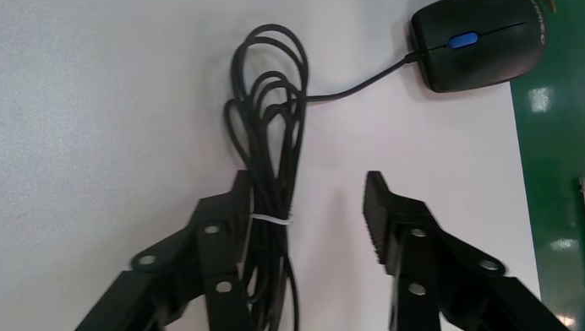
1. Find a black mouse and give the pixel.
x=478, y=36
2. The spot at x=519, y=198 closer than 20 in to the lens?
yes
